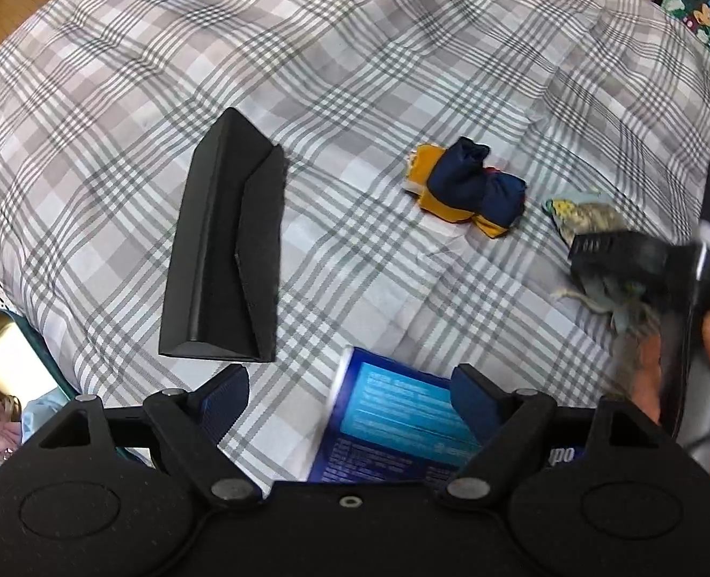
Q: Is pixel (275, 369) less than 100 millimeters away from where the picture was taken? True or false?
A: False.
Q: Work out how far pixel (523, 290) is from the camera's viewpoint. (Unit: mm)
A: 278
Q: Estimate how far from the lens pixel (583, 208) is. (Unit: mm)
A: 274
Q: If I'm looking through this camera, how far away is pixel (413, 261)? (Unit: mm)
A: 275
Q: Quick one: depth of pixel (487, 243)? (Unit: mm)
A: 289
